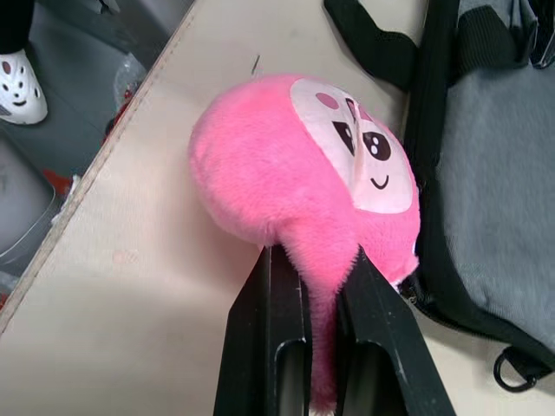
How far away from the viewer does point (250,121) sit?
roughly 8.6 cm

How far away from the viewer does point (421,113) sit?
roughly 15.5 cm

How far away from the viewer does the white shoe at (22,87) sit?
roughly 59.1 cm

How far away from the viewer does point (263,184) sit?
roughly 7.5 cm

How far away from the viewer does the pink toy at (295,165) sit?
roughly 7.8 cm

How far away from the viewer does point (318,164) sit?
roughly 8.3 cm

